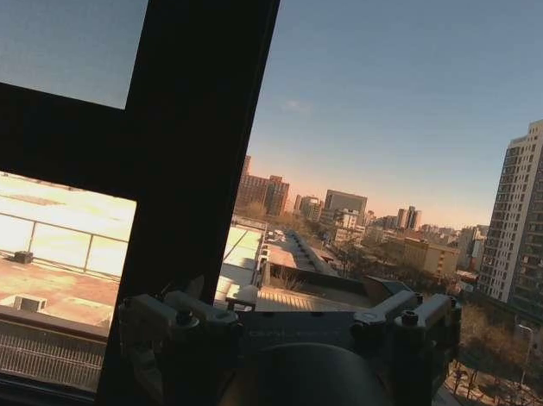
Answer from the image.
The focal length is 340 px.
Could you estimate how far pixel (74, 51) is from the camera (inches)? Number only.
19.3
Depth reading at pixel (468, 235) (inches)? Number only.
21.4
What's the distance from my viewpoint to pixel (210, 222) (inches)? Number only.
19.1
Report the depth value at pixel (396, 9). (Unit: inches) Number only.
19.7
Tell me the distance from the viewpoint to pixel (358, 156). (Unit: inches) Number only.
21.0
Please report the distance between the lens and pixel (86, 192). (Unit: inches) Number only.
20.3
